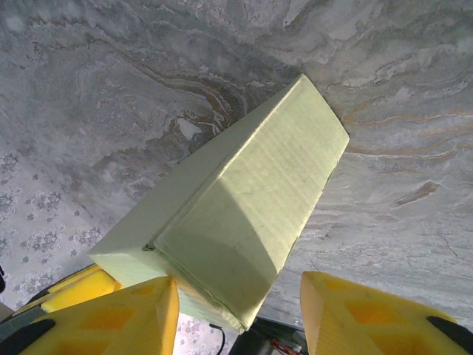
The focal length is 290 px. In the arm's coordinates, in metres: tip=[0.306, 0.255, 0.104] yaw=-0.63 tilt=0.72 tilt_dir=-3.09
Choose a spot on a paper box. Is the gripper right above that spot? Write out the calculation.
Paper box: at (219, 225)
Where the gripper would land: (242, 284)
Offset right in the picture ≈ -0.013 m
Offset up in the picture ≈ 0.016 m
Picture right, in the arm's axes = (cos(yaw), sin(yaw)) = (cos(-0.63), sin(-0.63)) = (0.808, -0.589)
Picture up, in the arm's axes = (-sin(yaw), cos(yaw)) = (0.589, 0.808)
Move = offset right × picture right + offset up × picture up = -0.013 × (0.808, -0.589) + 0.016 × (0.589, 0.808) = (-0.001, 0.021) m
New position = tip + move = (0.306, 0.255) + (-0.001, 0.021) = (0.305, 0.276) m
Length of the move = √((-0.001)² + 0.021²) = 0.021 m
Lined up (within 0.02 m)? 0.021 ≥ 0.02, so no
